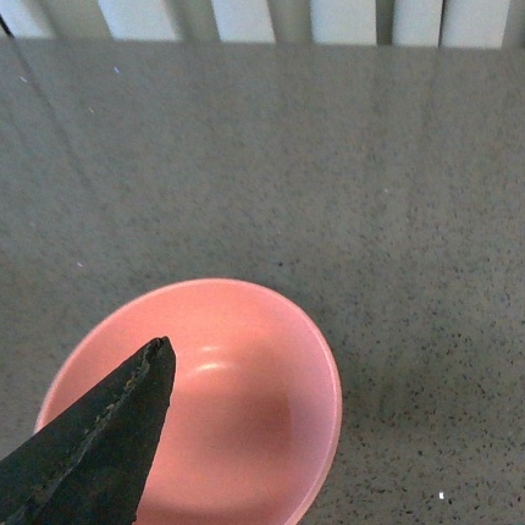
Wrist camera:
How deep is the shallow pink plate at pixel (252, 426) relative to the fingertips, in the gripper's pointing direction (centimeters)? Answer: about 10.2cm
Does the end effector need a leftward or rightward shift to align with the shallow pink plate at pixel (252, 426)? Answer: left
